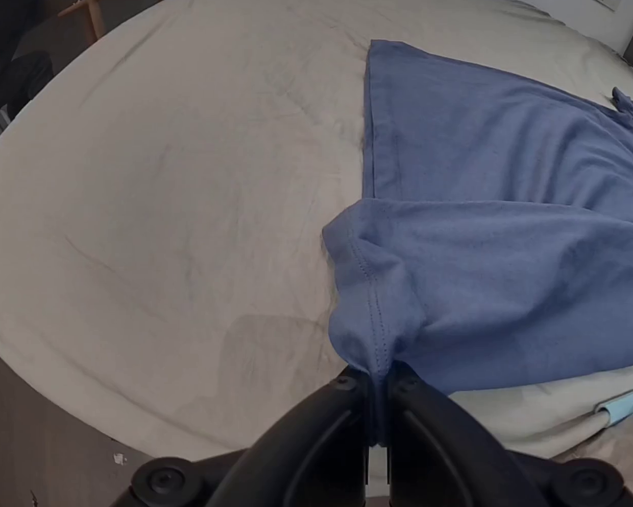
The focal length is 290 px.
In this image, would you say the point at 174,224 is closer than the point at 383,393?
No

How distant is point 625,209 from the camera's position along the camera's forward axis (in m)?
0.166

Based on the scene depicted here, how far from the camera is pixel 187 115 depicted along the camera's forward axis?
0.249 meters

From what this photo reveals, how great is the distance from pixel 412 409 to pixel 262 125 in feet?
0.767

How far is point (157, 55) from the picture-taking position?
33.3cm

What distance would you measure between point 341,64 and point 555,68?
431 millimetres

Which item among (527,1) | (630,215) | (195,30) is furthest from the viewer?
(527,1)

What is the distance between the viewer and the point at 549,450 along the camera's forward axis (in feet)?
0.342

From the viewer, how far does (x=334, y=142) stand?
0.220m

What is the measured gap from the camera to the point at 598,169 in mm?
190

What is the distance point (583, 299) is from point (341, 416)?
0.188 metres

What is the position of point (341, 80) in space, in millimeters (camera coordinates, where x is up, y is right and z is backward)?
(179, 19, -266)

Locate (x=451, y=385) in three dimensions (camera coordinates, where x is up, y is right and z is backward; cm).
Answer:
(-7.3, 6.9, -13.5)

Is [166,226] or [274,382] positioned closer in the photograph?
[274,382]

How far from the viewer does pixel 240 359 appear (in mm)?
149

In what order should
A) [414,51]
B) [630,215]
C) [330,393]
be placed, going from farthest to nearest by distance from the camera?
[414,51]
[630,215]
[330,393]

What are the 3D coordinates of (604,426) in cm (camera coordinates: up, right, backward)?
(-11.5, 16.7, -9.5)

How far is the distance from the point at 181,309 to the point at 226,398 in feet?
0.188

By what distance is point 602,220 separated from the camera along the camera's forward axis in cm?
14.7

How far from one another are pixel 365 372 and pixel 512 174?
203 millimetres

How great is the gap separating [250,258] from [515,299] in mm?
161

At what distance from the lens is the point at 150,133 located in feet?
0.786
